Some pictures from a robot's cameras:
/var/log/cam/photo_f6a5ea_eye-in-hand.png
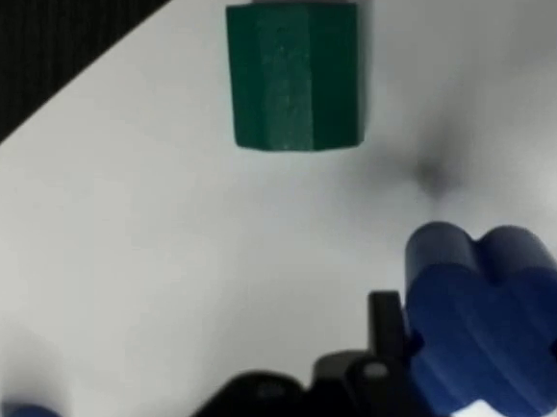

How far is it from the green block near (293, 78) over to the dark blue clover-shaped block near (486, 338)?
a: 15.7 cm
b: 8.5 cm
b
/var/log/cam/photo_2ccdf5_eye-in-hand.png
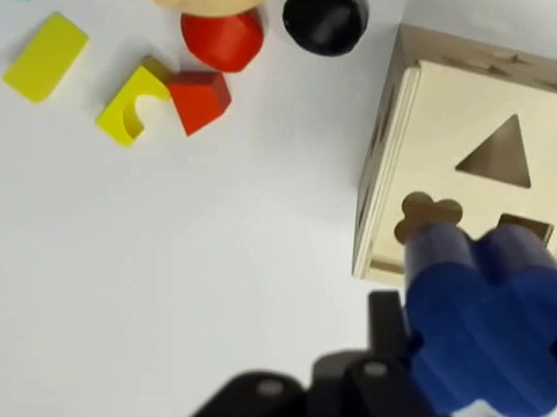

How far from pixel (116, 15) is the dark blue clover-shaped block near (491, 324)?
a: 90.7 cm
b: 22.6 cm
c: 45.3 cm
c
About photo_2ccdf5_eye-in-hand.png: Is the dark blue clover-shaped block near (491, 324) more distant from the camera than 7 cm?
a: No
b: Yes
b
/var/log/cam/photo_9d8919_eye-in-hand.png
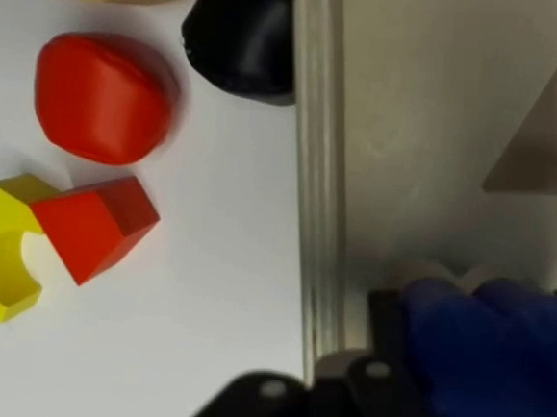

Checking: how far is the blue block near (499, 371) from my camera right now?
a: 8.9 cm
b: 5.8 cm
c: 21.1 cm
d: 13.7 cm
d
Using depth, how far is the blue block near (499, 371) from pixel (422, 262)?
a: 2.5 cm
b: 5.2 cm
b
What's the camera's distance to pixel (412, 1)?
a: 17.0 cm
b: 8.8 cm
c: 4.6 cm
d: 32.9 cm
a
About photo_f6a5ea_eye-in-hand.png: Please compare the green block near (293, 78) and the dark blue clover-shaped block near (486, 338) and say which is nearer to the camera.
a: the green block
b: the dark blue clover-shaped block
b
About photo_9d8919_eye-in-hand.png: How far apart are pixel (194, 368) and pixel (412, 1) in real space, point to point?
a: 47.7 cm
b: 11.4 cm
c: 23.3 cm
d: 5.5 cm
c
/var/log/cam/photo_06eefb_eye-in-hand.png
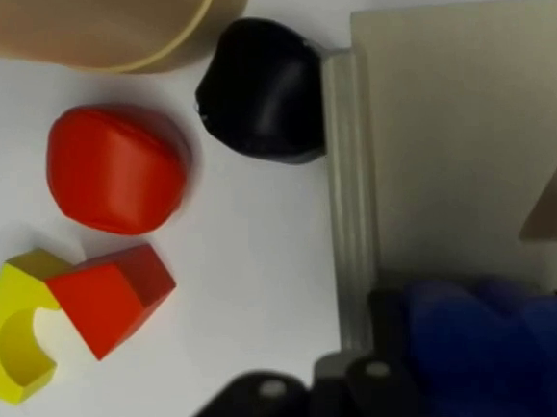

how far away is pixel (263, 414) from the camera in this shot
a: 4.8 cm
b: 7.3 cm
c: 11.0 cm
c
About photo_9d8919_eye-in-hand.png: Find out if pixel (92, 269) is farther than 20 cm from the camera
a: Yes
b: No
a
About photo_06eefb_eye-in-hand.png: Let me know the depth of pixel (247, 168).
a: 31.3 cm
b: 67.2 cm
a
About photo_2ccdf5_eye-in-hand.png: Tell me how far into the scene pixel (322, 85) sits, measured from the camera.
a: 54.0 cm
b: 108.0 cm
a
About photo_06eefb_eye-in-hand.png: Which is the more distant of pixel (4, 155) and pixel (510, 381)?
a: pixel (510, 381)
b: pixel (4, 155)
b
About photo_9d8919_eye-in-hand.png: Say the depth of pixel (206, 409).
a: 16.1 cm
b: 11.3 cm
b
